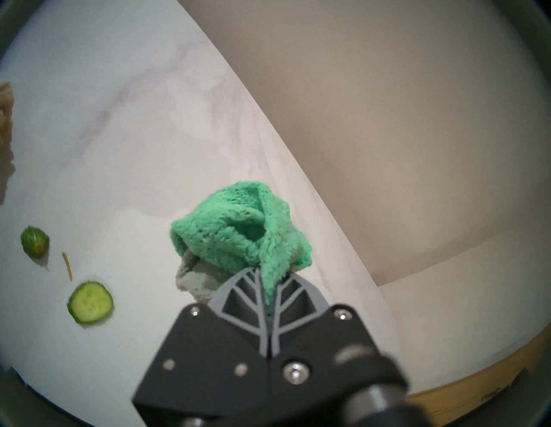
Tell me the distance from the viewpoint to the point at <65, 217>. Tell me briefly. About 0.133 m.
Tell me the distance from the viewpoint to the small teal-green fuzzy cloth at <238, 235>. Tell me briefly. About 0.103 m.
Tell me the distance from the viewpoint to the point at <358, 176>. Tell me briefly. About 0.855 m.
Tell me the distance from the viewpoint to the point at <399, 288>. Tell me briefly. About 1.016 m.
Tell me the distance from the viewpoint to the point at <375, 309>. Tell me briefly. About 0.651 m.
